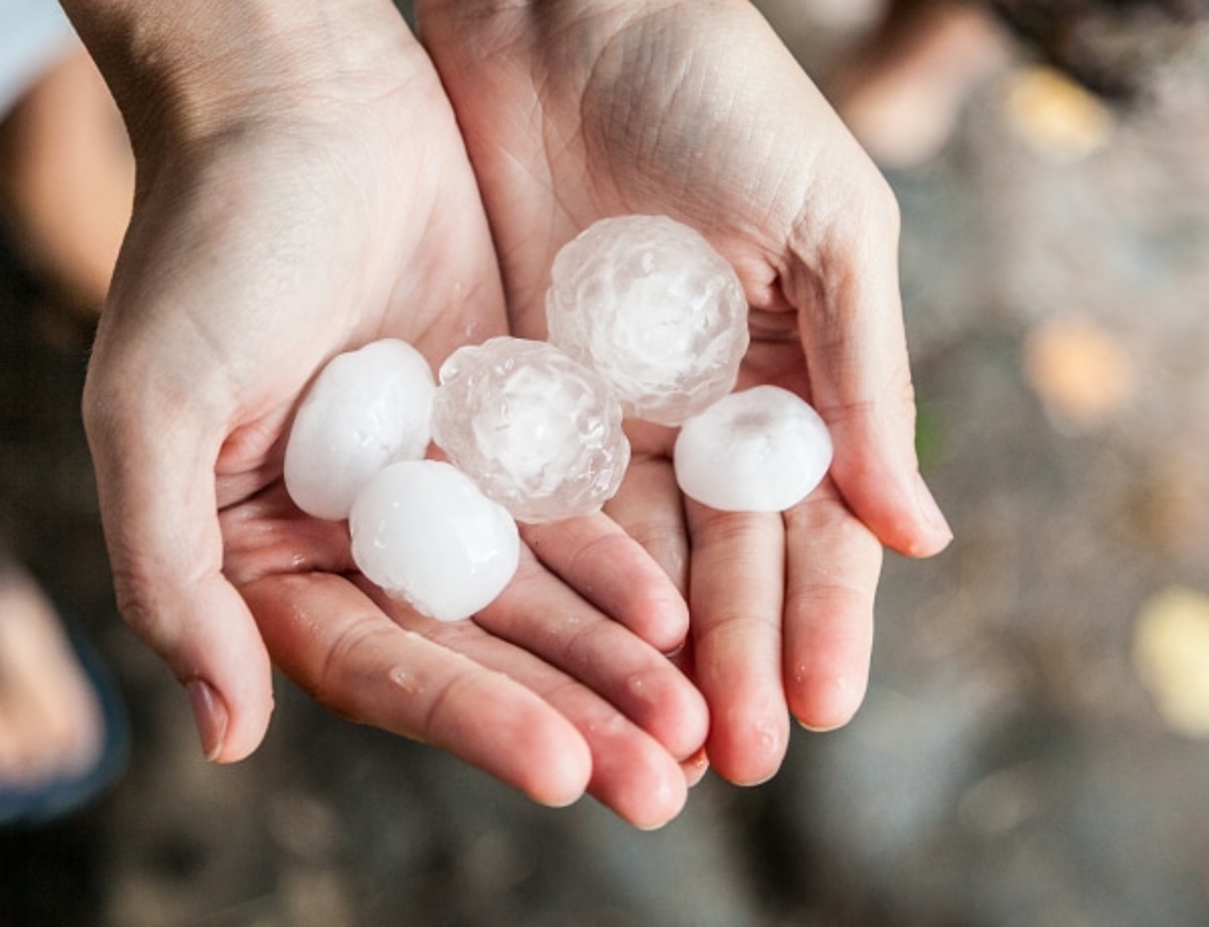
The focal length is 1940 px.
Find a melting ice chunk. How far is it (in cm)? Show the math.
Location: (649, 315)
Opposite edges: (579, 236), (724, 393)
Size in pixels = √((724 − 579)² + (393 − 236)²) = 214 px
Physical size ≈ 4.2 cm
Depth = focal length × physical size / size in pixels = 1940 × 4.2 / 214 = 38.1 cm
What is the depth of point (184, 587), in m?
0.331
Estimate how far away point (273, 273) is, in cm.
35.3
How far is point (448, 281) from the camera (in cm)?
40.8
